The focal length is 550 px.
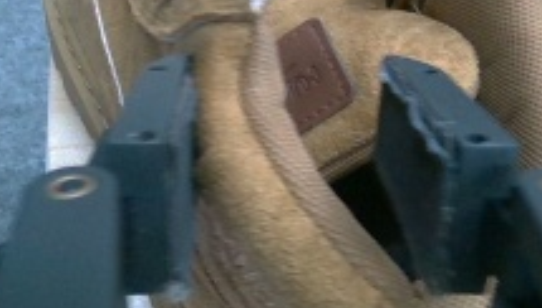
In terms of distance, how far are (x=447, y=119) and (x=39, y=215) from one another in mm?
62

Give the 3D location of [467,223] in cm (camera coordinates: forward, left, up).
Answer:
(8.3, -2.9, -1.0)

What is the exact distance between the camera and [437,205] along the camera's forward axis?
0.276 feet

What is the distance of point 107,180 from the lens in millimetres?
75

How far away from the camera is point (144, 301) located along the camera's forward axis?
0.212 metres

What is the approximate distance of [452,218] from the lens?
0.083 meters

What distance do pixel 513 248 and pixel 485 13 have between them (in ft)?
0.270

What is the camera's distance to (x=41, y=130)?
840mm

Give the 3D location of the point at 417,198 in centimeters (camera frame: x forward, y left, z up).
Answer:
(9.2, -2.4, -0.7)

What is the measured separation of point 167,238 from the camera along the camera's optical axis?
8.2cm

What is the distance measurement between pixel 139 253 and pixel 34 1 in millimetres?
979

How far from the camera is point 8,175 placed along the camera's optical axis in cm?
80.7

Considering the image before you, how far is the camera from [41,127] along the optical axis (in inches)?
33.16

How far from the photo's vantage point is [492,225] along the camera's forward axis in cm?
8.2

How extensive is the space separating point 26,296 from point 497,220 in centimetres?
6.3

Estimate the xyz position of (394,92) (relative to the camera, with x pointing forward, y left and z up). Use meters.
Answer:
(0.100, -0.022, 0.011)
